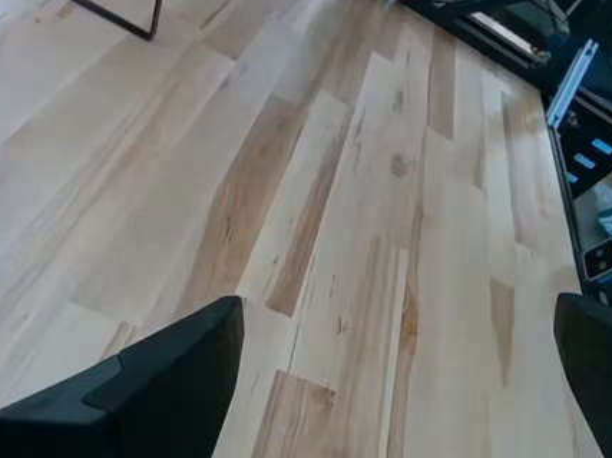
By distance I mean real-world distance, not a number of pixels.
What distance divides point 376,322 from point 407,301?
42 mm

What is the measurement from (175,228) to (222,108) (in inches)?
5.70

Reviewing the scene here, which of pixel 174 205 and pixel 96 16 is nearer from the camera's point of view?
pixel 174 205

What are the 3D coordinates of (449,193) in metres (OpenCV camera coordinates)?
(0.160, -0.039, 0.502)

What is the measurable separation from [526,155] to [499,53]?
0.24 metres

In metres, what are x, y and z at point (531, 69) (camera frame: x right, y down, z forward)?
(0.391, -0.278, 0.771)

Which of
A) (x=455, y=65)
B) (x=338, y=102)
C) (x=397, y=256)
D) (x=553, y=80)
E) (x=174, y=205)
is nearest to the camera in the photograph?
(x=174, y=205)

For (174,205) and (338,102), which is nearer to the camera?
(174,205)

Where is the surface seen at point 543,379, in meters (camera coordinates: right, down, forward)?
(0.217, 0.138, 0.397)

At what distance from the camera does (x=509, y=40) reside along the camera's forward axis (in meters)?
0.80

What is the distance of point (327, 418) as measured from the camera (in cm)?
30.7

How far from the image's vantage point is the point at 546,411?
1.237 feet

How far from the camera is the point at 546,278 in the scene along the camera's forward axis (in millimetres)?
485

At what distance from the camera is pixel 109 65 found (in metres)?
0.41

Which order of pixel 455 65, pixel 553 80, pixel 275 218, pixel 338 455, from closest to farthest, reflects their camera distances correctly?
1. pixel 338 455
2. pixel 275 218
3. pixel 455 65
4. pixel 553 80

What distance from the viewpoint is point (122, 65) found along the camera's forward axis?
0.42 m

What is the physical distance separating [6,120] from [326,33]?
0.38m

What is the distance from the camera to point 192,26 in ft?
1.60

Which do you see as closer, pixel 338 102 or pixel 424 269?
pixel 424 269

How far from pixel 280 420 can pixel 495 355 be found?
207 millimetres

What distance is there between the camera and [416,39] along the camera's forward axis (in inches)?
27.15

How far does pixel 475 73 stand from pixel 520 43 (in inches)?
7.87

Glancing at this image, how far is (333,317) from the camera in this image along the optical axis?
0.35 meters
